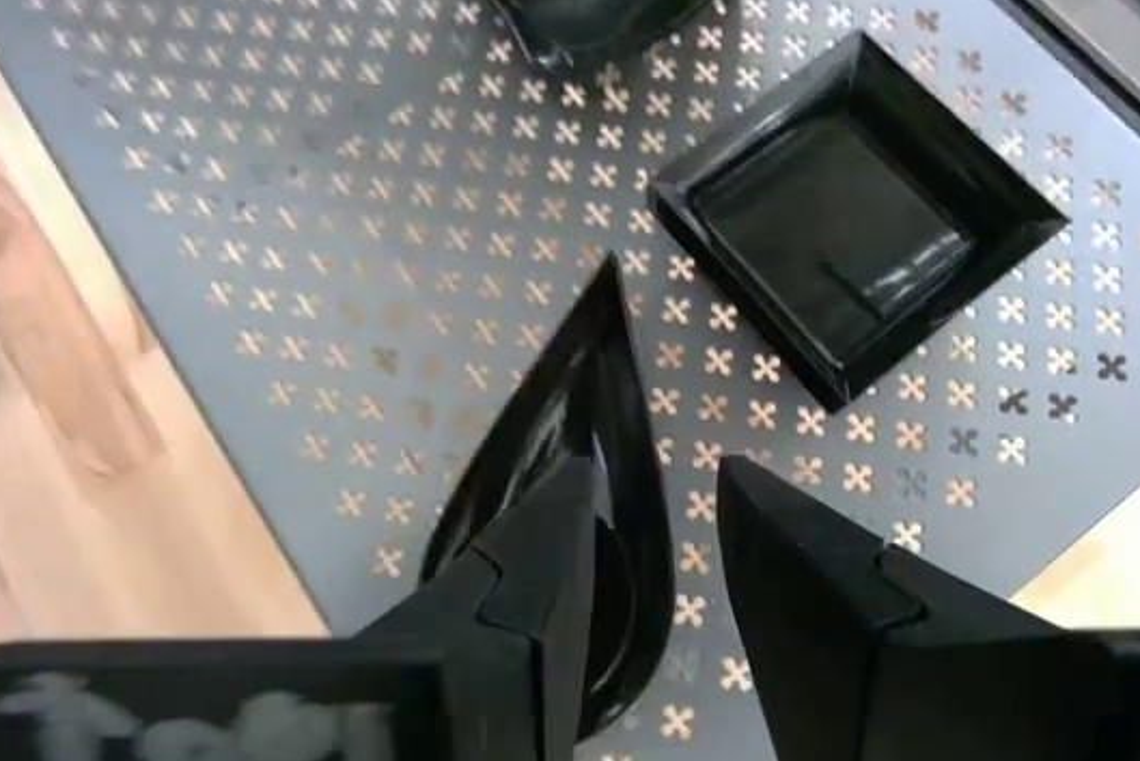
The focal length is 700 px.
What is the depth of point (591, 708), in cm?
14.3
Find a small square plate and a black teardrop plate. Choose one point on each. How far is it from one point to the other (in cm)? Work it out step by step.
Small square plate: at (863, 208), depth ≈ 15.2 cm
Black teardrop plate: at (563, 432), depth ≈ 14.9 cm
Gap in the image plane ≈ 8.1 cm
Depth gap = 15.2 − 14.9 = 0.3 cm
Total distance = √(gap in the image plane² + depth gap²) = √(8.1² + 0.3²) = 8.1 cm
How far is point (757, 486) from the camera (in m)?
0.092
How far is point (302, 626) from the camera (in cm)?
30.0
